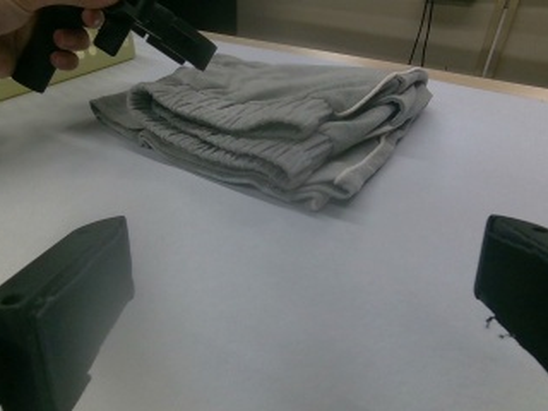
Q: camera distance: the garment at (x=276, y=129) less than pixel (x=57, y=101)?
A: Yes
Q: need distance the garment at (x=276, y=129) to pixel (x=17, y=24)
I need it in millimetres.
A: 188 millimetres
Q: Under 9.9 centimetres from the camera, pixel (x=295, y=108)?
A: No
